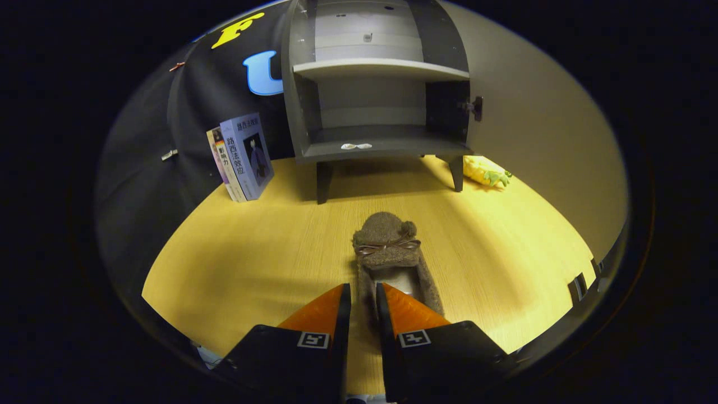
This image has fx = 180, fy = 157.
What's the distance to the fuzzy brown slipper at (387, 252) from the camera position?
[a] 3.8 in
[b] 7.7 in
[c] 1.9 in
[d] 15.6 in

[b]

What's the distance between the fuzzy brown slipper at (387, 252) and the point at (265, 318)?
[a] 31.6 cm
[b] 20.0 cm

[b]

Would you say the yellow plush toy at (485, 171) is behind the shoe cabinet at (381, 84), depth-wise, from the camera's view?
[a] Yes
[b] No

[b]

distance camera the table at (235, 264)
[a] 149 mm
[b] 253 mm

[b]

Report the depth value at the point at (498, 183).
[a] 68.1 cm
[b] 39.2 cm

[b]

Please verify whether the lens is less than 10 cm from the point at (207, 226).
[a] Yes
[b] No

[b]

